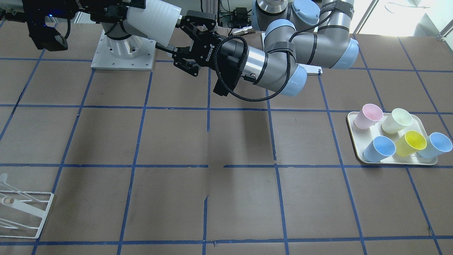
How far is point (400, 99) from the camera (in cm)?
103.6
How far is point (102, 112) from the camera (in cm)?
94.1
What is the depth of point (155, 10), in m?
0.445
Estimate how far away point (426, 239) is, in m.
0.767
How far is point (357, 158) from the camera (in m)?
0.893
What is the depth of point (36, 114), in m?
0.917
